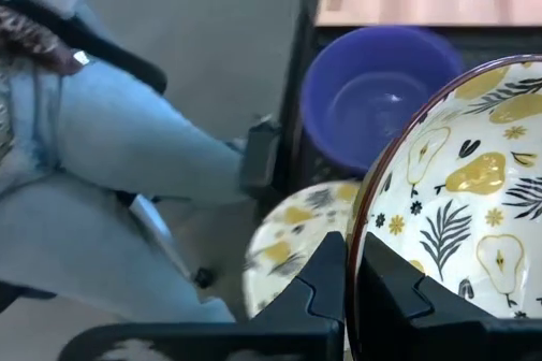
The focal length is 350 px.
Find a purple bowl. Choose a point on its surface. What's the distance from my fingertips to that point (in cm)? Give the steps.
Where the fingertips would meet: pixel (356, 252), depth ~ 10.9 cm
Purple bowl: pixel (376, 74), depth ~ 30.1 cm
Forward = object depth - fingertip depth = 30.1 - 10.9 = 19.2 cm
Right of the fingertips ~ 3.5 cm
Down from the fingertips ~ -12.0 cm
Straight-line distance = sqrt(forward**2 + right**2 + down**2) = sqrt(19.2**2 + 3.5**2 + (-12.0)**2) = 22.9 cm
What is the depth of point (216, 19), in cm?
139.4
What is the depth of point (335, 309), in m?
0.062
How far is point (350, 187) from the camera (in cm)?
23.0
